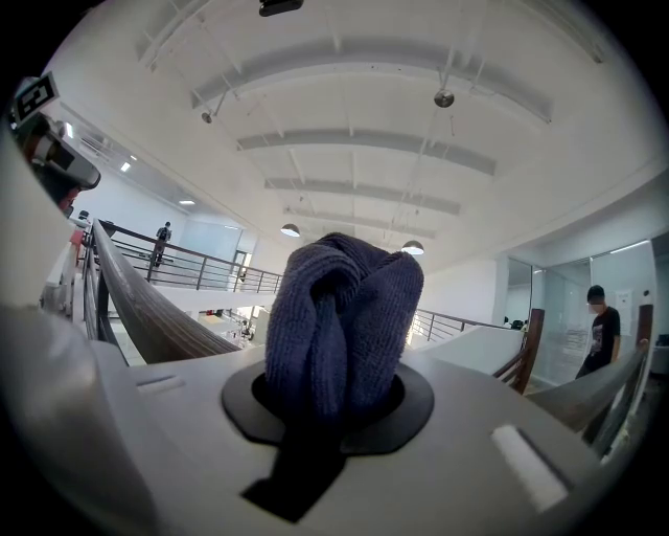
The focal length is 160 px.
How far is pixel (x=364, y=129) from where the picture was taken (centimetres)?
approximately 174.1 centimetres

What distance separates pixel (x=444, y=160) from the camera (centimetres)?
approximately 166.6 centimetres

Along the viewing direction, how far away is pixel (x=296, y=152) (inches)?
approximately 95.5 inches

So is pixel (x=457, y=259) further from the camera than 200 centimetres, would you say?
yes

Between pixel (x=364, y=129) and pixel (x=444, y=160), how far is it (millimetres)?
approximately 1192 millimetres

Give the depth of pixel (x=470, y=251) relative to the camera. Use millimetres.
approximately 2179 millimetres

